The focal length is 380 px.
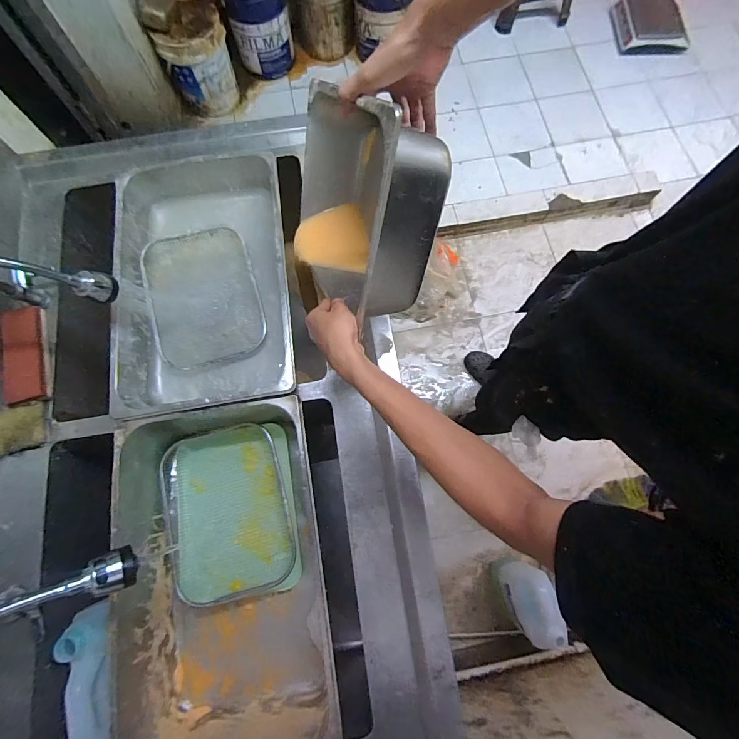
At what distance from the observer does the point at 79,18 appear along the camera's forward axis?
1.427m

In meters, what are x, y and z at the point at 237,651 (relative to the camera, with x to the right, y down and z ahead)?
(-0.253, 0.541, 0.722)

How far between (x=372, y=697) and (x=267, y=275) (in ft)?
2.513

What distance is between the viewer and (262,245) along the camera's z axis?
818mm

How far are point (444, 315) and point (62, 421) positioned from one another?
134.0 cm

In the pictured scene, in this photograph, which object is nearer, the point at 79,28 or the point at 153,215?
the point at 153,215

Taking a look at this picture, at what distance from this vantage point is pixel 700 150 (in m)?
1.764

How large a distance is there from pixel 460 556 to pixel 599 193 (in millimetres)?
1651

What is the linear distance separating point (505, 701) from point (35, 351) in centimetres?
140.5

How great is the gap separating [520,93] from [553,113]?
8.65 inches

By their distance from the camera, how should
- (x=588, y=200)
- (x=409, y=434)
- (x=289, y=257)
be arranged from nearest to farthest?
(x=409, y=434), (x=289, y=257), (x=588, y=200)

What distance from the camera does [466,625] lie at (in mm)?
1313

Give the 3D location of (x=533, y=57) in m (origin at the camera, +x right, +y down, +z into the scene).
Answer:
(0.900, -1.715, 2.068)

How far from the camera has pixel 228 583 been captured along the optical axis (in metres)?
0.684

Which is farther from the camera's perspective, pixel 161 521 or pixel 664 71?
pixel 664 71

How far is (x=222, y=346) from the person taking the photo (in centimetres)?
76.8

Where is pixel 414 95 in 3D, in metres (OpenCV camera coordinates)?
(0.055, -0.331, 0.454)

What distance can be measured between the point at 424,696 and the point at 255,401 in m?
0.521

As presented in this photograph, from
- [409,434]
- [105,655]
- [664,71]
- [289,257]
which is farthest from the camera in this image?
[664,71]

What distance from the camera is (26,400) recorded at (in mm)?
674

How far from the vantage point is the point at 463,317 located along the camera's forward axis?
1.630m

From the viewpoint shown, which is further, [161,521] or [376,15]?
[376,15]

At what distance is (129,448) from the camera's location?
657 mm
